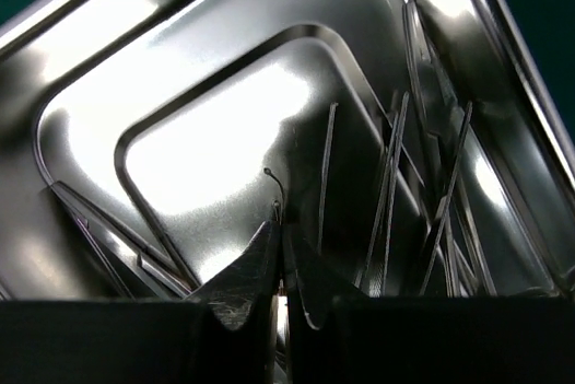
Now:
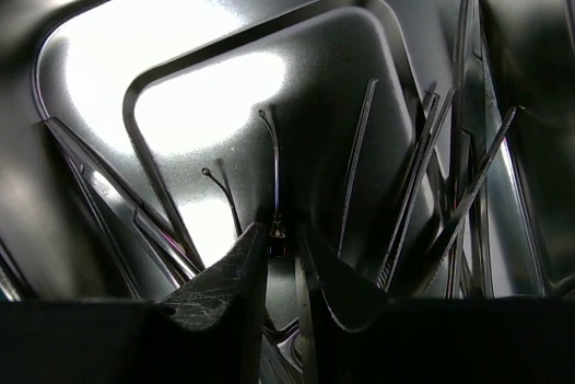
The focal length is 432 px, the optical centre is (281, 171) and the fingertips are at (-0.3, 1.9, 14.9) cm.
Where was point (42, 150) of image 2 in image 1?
[50, 213]
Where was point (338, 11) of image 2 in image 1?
[291, 44]
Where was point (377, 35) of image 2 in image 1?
[331, 59]
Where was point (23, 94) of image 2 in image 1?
[27, 165]
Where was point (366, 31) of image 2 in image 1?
[320, 57]
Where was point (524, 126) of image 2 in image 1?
[490, 120]
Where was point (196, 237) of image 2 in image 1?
[198, 273]
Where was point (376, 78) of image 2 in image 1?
[336, 101]
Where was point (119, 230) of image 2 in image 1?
[129, 277]
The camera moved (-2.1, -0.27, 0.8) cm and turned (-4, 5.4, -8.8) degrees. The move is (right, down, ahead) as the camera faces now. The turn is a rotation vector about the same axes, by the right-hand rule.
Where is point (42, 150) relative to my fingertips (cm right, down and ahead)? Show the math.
Same point in image 1: (50, 213)
Lens distortion: small
Corrected for the turn = (50, 213) rotated by (4, -5.4, 8.8) degrees = (-6, 143)
Disparity in x = -6 - 42 = -48 px
Pixels from centre = -6 - 281 = -287 px
Depth = (focal length · move right - pixels from centre · move ahead) / disparity = (432 · (-2.1) - (-287) · 0.8) / (-48) = (-907.2 - (-229.6)) / (-48) = -677.6 / (-48) = 14.1 cm
Right of the camera = (x - centre x) · depth / focal length = (42 - 281) · 14.1 / 432 = -7.8 cm
Down from the camera = (y - centre y) · depth / focal length = (150 - 171) · 14.1 / 432 = -0.7 cm
From the fingertips = (right, down, depth) - fingertips = (-7.8, -0.7, 14.1) - (-0.3, 1.9, 14.9) = (-7.5, -2.6, -0.8) cm
Between the fingers? no
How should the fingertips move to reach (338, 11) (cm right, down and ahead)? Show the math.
Same point in image 1: (291, 44)
Lens distortion: small
Corrected for the turn = (291, 44) rotated by (4, -5.4, 8.8) degrees = (272, 11)
Disparity in x = 272 - 338 = -66 px
Pixels from centre = 272 - 281 = -9 px
Depth = (focal length · move right - pixels from centre · move ahead) / disparity = (432 · (-2.1) - (-9) · 0.8) / (-66) = (-907.2 - (-7.2)) / (-66) = -900 / (-66) = 13.6 cm
Right of the camera = (x - centre x) · depth / focal length = (338 - 281) · 13.6 / 432 = 1.8 cm
Down from the camera = (y - centre y) · depth / focal length = (11 - 171) · 13.6 / 432 = -5.0 cm
From the fingertips = (right, down, depth) - fingertips = (1.8, -5.0, 13.6) - (-0.3, 1.9, 14.9) = (2.1, -6.9, -1.3) cm
Between the fingers? no
